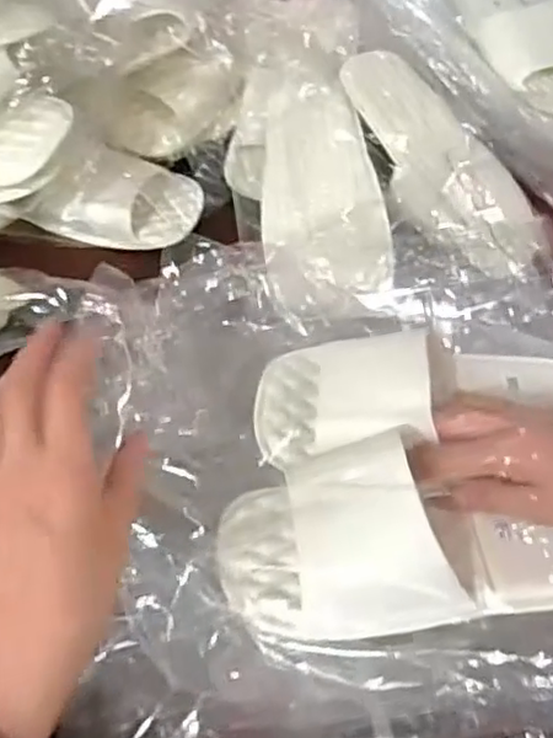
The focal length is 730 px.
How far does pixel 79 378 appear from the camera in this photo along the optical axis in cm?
37.4

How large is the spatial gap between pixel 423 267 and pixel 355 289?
59 mm

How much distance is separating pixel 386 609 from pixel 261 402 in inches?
6.74

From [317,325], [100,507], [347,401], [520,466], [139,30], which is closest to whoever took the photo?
[100,507]

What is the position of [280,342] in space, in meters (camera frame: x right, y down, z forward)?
(0.004, -0.021, 0.525)

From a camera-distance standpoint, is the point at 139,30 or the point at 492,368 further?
the point at 139,30

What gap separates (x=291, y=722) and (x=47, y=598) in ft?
0.46

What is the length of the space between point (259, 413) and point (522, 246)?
25.2 cm

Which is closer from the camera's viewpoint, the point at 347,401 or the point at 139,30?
the point at 347,401

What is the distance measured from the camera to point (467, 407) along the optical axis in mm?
434

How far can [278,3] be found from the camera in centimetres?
69.8

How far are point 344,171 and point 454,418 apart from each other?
0.811 ft

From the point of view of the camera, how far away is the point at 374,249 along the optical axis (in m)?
0.55

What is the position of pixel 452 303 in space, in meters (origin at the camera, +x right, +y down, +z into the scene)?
(0.129, -0.049, 0.523)

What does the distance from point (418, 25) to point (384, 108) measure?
15.1cm

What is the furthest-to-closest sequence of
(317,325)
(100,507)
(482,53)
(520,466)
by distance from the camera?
1. (482,53)
2. (317,325)
3. (520,466)
4. (100,507)

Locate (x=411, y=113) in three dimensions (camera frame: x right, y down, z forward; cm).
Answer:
(11.7, -22.1, 60.5)

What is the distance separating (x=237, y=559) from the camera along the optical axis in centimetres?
42.5

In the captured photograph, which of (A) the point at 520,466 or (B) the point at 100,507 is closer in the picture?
(B) the point at 100,507

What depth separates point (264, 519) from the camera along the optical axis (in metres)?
0.44

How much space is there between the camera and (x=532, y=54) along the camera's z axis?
2.295 ft

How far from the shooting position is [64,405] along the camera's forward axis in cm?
36.0

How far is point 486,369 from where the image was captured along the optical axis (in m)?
0.50
